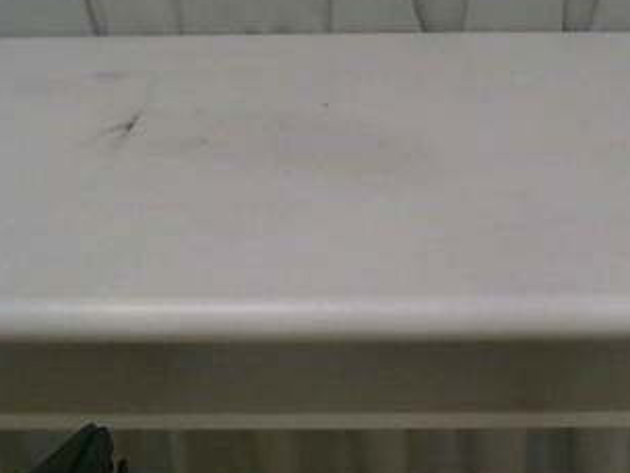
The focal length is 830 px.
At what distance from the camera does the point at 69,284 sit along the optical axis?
0.436 m

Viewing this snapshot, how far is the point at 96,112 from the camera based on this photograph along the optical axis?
610 millimetres

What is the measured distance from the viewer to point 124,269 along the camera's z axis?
1.465ft

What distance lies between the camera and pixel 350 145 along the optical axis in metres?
0.554

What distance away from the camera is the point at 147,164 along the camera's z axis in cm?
54.1

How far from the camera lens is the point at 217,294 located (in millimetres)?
424

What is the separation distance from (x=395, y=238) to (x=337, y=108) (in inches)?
6.89

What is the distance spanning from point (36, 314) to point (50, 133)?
20.7cm

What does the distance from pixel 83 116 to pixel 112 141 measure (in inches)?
2.15

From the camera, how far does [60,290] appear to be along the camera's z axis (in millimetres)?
432

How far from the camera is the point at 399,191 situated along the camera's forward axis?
505mm

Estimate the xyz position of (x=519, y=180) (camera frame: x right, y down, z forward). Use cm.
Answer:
(12.8, -3.5, 51.2)

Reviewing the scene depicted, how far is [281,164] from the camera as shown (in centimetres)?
53.6

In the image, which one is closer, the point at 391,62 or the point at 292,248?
the point at 292,248

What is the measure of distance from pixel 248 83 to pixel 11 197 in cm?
20.8

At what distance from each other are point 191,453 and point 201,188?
47.2 cm

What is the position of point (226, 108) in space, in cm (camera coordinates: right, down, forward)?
(-6.5, -9.4, 61.0)

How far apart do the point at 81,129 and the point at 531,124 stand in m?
0.317

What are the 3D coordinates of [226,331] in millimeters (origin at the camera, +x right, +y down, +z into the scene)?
(-44, 47, 412)
